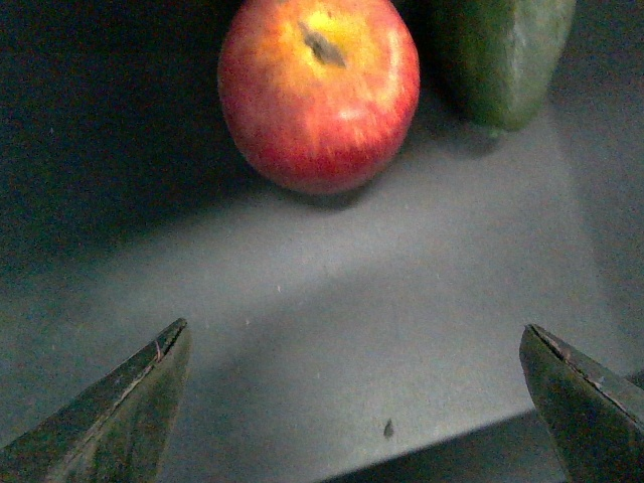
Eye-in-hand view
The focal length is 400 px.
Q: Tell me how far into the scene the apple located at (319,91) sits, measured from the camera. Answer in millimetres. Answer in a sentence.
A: From where the picture was taken, the apple located at (319,91) is about 123 millimetres away.
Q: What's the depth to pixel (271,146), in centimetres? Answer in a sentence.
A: The distance from the camera to pixel (271,146) is 13.1 centimetres.
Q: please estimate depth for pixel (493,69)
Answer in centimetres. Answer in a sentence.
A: In camera coordinates, pixel (493,69) has a depth of 15.6 centimetres.
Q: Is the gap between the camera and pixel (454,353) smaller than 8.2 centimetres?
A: No
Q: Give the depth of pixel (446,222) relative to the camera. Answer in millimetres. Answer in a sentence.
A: Along the camera's viewing axis, pixel (446,222) is 198 millimetres out.
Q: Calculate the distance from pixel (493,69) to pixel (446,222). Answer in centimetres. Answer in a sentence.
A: Pixel (493,69) and pixel (446,222) sit about 7.2 centimetres from each other.
